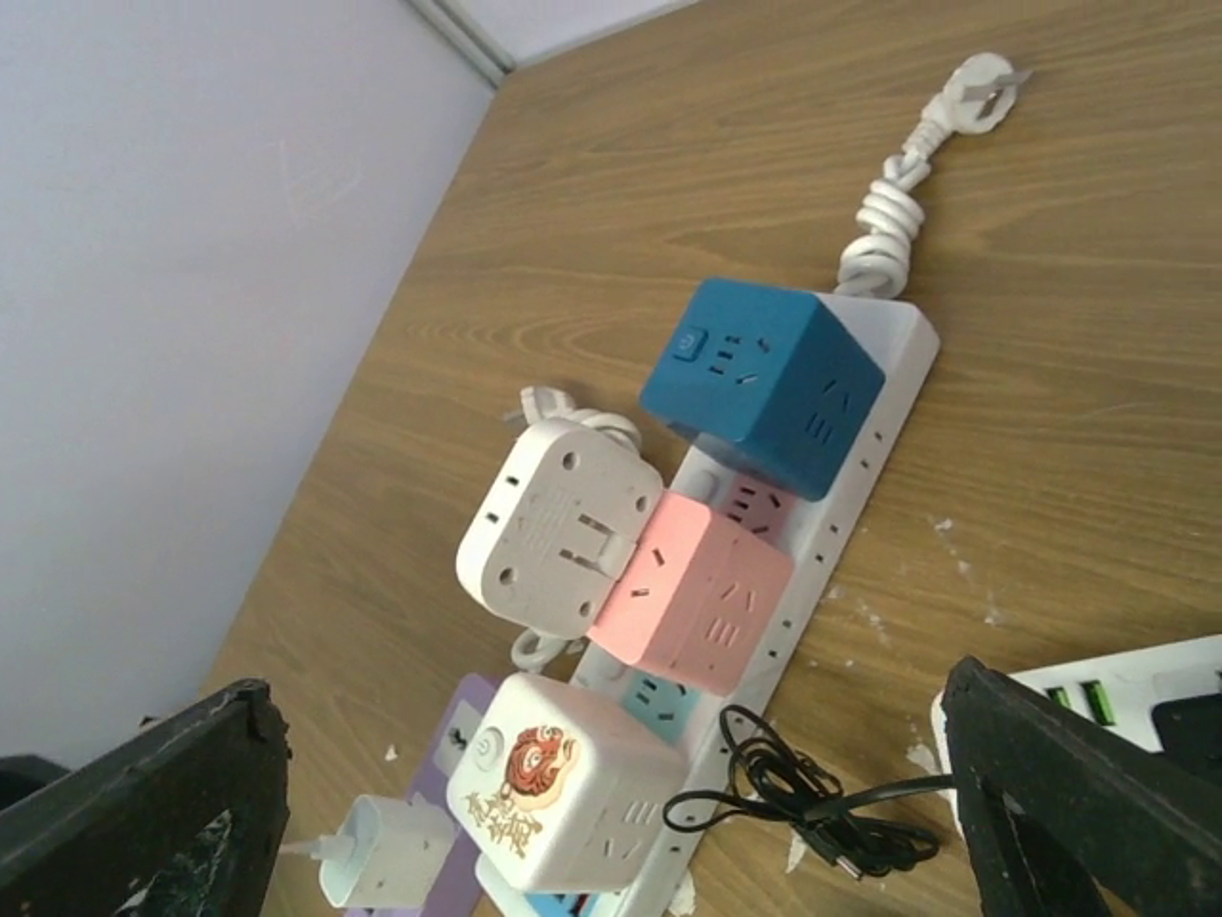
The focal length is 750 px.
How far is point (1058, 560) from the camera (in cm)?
25.5
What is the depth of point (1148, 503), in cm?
24.5
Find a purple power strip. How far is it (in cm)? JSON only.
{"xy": [455, 874], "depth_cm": 34.8}
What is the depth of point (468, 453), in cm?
51.7
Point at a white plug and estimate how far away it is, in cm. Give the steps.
Location: (548, 543)
Edge pixels: (507, 618), (608, 436)
Span in the image = sqrt((608 - 507)^2 + (618 - 436)^2) = 208 px
Real span: about 6.5 cm
Distance from the camera = focal length * real span / span in the image = 750 * 6.5 / 208 = 23.4 cm
